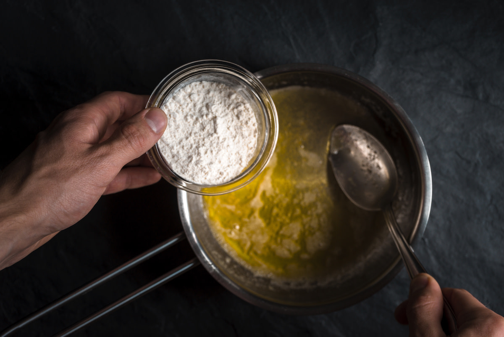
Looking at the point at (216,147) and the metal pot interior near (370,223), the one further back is the metal pot interior near (370,223).
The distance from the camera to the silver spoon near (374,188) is 302 millimeters.
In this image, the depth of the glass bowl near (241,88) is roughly 271 millimeters.
